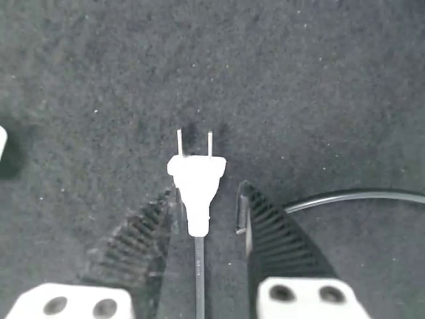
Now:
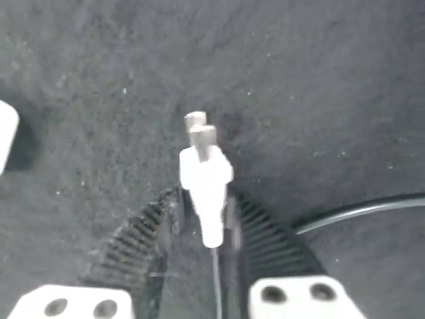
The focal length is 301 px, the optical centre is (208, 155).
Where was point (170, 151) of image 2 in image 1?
[137, 161]
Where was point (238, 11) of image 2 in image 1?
[185, 49]
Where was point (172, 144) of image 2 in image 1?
[137, 155]
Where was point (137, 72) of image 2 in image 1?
[106, 97]
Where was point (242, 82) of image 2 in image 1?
[191, 104]
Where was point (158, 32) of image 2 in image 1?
[121, 65]
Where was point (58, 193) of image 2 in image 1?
[42, 198]
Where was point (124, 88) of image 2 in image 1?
[95, 110]
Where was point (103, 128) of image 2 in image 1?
[79, 143]
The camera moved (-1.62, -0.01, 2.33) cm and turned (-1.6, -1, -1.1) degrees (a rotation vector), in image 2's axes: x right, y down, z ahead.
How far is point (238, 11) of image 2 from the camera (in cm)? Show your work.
Match in image 1: (185, 49)
Lens distortion: small
Without the rotation = (185, 49) rotated by (1.6, 1, 1.1) degrees = (192, 39)
Disparity in x = 192 - 238 = -46 px
Pixels from centre = 192 - 208 = -16 px
Depth = (focal length × move right - pixels from centre × move ahead) / disparity = (301 × (-1.62) - (-16) × 2.33) / (-46) = (-487.62 - (-37.28)) / (-46) = -450.34 / (-46) = 9.8 cm
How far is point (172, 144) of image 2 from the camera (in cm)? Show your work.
Match in image 1: (137, 155)
Lens distortion: small
Without the rotation = (137, 155) rotated by (1.6, 1, 1.1) degrees = (143, 145)
Disparity in x = 143 - 172 = -29 px
Pixels from centre = 143 - 208 = -65 px
Depth = (focal length × move right - pixels from centre × move ahead) / disparity = (301 × (-1.62) - (-65) × 2.33) / (-29) = (-487.62 - (-151.45)) / (-29) = -336.17 / (-29) = 11.6 cm
